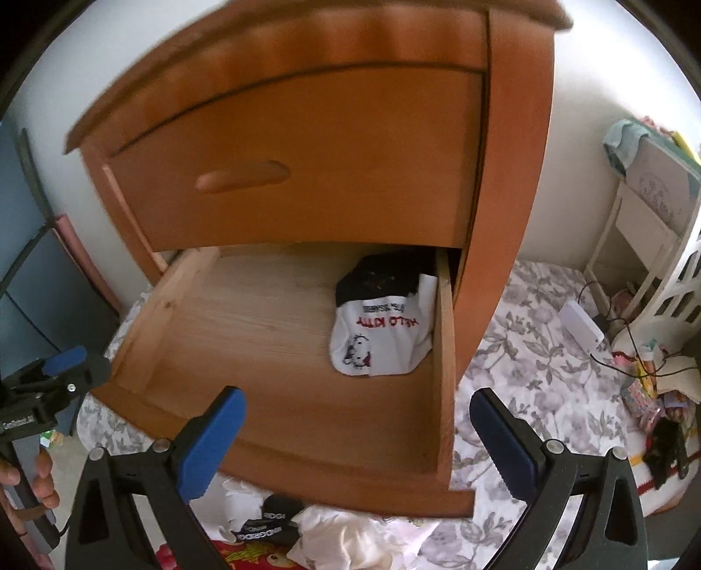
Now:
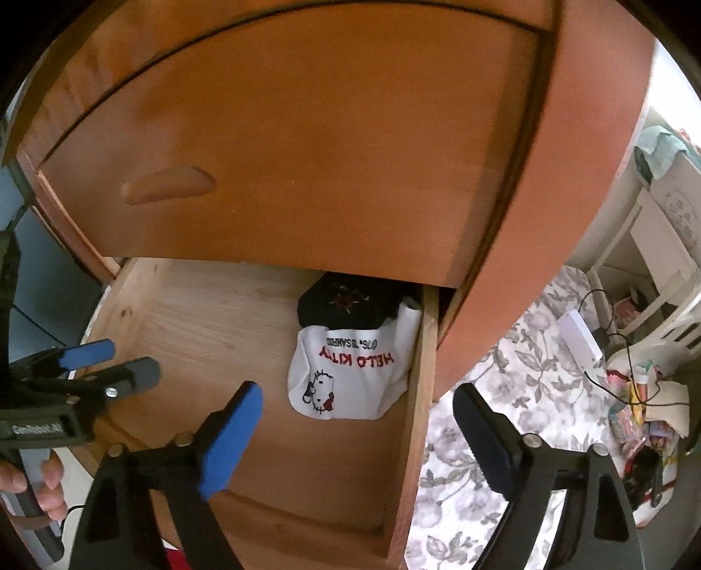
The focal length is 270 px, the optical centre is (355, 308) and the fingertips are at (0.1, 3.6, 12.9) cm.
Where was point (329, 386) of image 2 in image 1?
[367, 346]
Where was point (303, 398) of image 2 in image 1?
[344, 360]
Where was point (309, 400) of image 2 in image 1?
[349, 361]
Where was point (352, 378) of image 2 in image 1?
[385, 337]
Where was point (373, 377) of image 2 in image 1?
[403, 335]
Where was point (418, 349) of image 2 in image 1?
[438, 312]
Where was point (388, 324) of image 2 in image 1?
[412, 297]
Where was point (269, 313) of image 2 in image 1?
[308, 300]
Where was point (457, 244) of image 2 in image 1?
[455, 213]
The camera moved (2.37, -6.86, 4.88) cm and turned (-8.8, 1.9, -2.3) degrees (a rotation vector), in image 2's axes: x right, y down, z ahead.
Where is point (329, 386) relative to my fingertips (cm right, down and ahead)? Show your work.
Same point in image 1: (367, 346)
Lens distortion: small
Corrected for the turn = (367, 346) rotated by (8.8, -1.9, 2.3) degrees = (357, 305)
Parallax in y = 305 - 386 = -81 px
Pixels from centre = 305 - 308 = -3 px
Depth = (focal length · move down - pixels from centre · move ahead) / parallax = (270 · (-6.86) - (-3) · 4.88) / (-81) = (-1852.2 - (-14.64)) / (-81) = -1837.56 / (-81) = 22.7 cm
Right of the camera = (x - centre x) · depth / focal length = (329 - 355) · 22.7 / 270 = -2.2 cm
Down from the camera = (y - centre y) · depth / focal length = (386 - 308) · 22.7 / 270 = 6.6 cm
Offset = (right, down, depth) - fingertips = (-2.2, 6.6, 22.7) - (0.1, 3.6, 12.9) = (-2.3, 3.0, 9.8) cm
Between the fingers? no
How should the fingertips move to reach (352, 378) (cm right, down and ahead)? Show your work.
Same point in image 1: (385, 337)
Lens distortion: small
Corrected for the turn = (385, 337) rotated by (8.8, -1.9, 2.3) degrees = (375, 296)
Parallax in y = 296 - 378 = -82 px
Pixels from centre = 296 - 308 = -12 px
Depth = (focal length · move down - pixels from centre · move ahead) / parallax = (270 · (-6.86) - (-12) · 4.88) / (-82) = (-1852.2 - (-58.56)) / (-82) = -1793.64 / (-82) = 21.9 cm
Right of the camera = (x - centre x) · depth / focal length = (352 - 355) · 21.9 / 270 = -0.2 cm
Down from the camera = (y - centre y) · depth / focal length = (378 - 308) · 21.9 / 270 = 5.7 cm
Offset = (right, down, depth) - fingertips = (-0.2, 5.7, 21.9) - (0.1, 3.6, 12.9) = (-0.3, 2.1, 9.0) cm
Between the fingers? no
